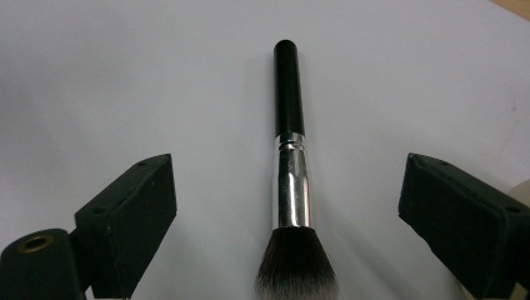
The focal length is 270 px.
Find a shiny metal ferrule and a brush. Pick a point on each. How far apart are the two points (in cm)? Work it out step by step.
Shiny metal ferrule: pixel (291, 211), depth ≈ 12.3 cm
Brush: pixel (295, 278), depth ≈ 10.6 cm
Offset in the image plane ≈ 2.2 cm
Depth offset = 12.3 - 10.6 = 1.7 cm
Straight-line distance = √(offset in the image plane² + depth offset²) = √(2.2² + 1.7²) = 2.8 cm
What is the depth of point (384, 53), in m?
0.20
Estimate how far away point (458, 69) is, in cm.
19.9
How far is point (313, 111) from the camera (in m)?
0.17
